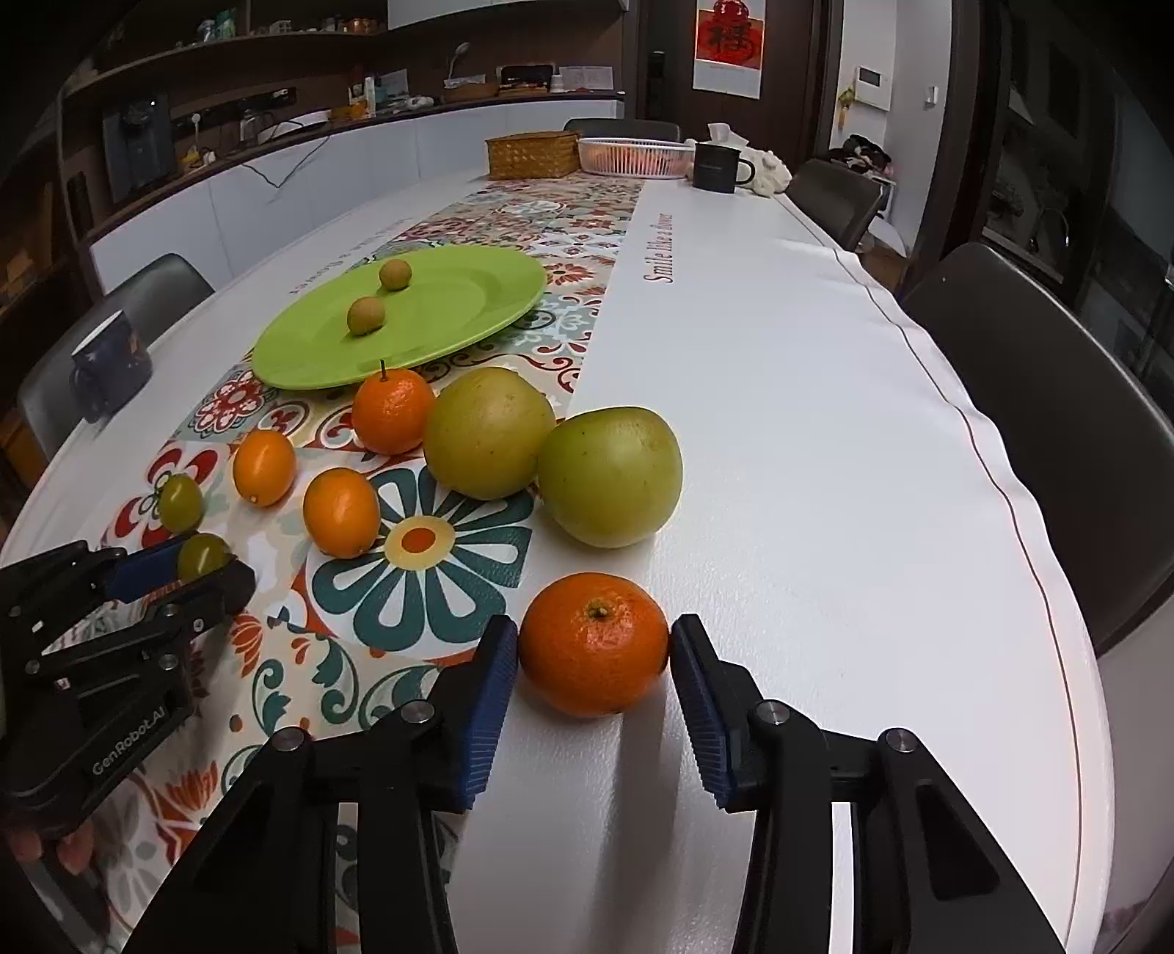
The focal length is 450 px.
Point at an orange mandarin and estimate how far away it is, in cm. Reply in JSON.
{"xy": [593, 641], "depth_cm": 10.8}
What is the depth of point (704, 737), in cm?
8.2
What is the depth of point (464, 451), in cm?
15.2
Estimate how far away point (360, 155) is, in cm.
112.5
